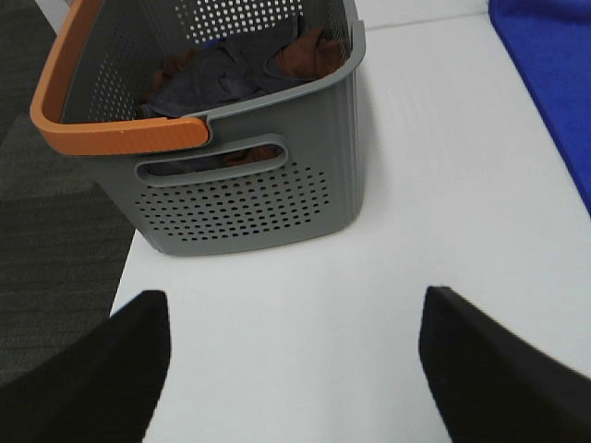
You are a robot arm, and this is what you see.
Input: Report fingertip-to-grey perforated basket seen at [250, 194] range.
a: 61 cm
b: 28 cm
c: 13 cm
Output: b
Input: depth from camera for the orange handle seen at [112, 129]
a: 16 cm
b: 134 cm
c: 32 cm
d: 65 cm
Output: c
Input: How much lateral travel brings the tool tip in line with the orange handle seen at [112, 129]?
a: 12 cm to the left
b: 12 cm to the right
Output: a
